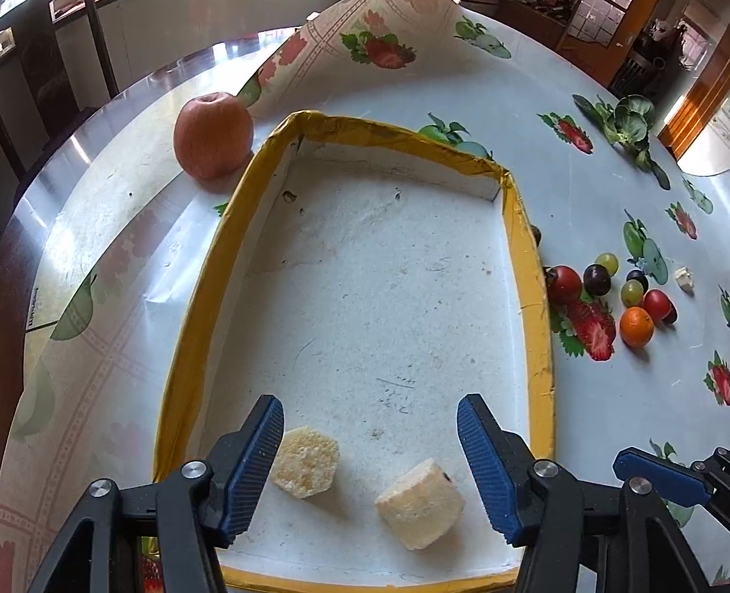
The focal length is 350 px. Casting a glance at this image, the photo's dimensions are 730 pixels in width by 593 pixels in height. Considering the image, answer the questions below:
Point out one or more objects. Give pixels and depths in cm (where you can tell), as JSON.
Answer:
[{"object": "round table", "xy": [583, 179], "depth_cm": 31.9}, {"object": "flatter hexagonal slice", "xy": [306, 462], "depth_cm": 13.3}, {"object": "red apple", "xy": [213, 134], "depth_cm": 21.9}, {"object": "little white cube", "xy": [684, 279]}]

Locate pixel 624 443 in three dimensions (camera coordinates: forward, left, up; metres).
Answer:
(0.190, -0.200, -0.110)

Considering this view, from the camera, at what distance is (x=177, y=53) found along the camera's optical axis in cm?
84.9

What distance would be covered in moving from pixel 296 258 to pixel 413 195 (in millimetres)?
112

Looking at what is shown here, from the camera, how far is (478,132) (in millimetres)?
314

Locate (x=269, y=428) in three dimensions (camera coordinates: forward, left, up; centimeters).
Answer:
(10.2, 3.1, -4.2)

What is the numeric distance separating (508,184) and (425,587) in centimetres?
27.6

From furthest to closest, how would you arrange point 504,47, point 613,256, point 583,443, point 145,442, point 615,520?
point 504,47 > point 613,256 > point 583,443 > point 145,442 > point 615,520

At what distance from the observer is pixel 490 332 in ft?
0.711

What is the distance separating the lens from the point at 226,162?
24.1cm

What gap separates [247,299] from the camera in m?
0.201

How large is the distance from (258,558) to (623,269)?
0.394 meters

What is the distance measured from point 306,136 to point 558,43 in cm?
216.3

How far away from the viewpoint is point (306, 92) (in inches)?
12.08

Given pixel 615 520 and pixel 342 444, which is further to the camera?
pixel 342 444

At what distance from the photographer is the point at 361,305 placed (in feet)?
0.699

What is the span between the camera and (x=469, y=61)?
354mm

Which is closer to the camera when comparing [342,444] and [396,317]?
[342,444]
